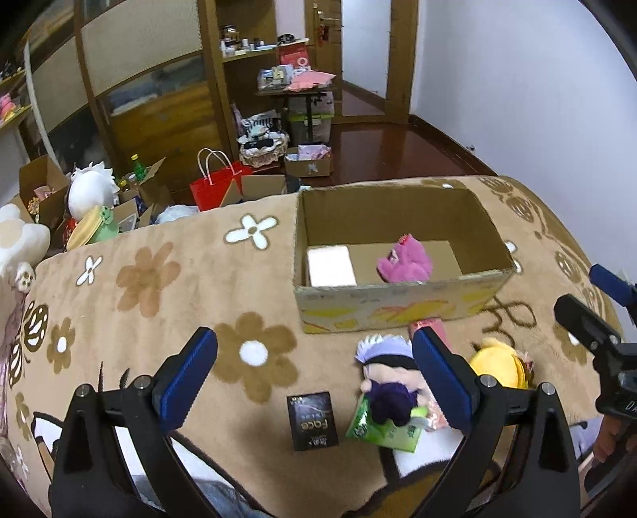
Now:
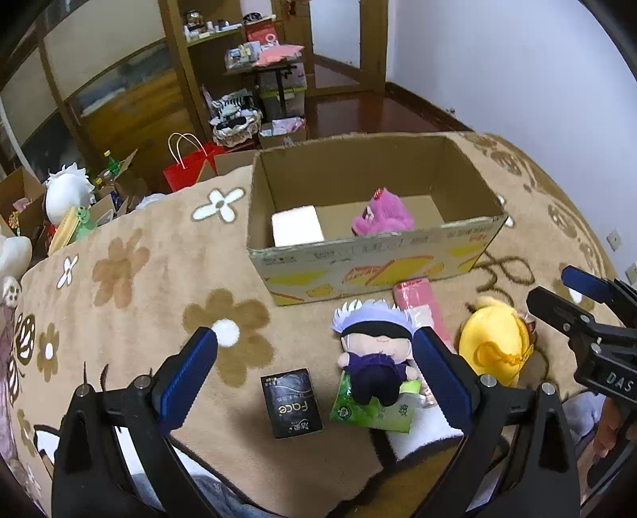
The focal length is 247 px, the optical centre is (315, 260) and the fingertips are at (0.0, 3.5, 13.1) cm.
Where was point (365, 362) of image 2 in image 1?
[384, 389]
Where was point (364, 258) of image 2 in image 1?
[390, 300]
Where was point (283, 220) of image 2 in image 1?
[319, 257]
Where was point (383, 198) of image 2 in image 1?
[408, 243]
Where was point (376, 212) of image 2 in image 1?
[400, 256]
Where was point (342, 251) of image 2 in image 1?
[374, 294]
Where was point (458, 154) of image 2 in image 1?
[478, 208]
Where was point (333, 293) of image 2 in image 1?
[357, 327]
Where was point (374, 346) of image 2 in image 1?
[392, 376]
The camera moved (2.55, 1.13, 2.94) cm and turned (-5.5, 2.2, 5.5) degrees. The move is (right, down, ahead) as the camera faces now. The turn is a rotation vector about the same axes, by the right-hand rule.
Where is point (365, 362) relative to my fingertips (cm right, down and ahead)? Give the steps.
Match in image 1: (384, 389)
Lens distortion: too large to triangulate
Depth ≈ 17.8 cm
Right of the camera ≈ 3.9 cm
Down from the camera ≈ 7.9 cm
Offset = (right, down, depth) - fingertips = (3.9, 7.9, 17.8) - (0.0, 3.5, 13.1) = (3.9, 4.4, 4.7) cm
Is that point where the fingertips would close? no
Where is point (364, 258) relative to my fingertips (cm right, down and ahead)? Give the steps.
Match in image 1: (390, 300)
Lens distortion: too large to triangulate
Depth ≈ 20.2 cm
Right of the camera = (x - centre x) * depth / focal length = (364 - 315) * 20.2 / 247 = 4.0 cm
Down from the camera = (y - centre y) * depth / focal length = (258 - 260) * 20.2 / 247 = -0.2 cm
Offset = (right, down, depth) - fingertips = (4.0, -0.2, 20.2) - (0.0, 3.5, 13.1) = (4.0, -3.7, 7.1) cm
Is that point where the fingertips would close? no
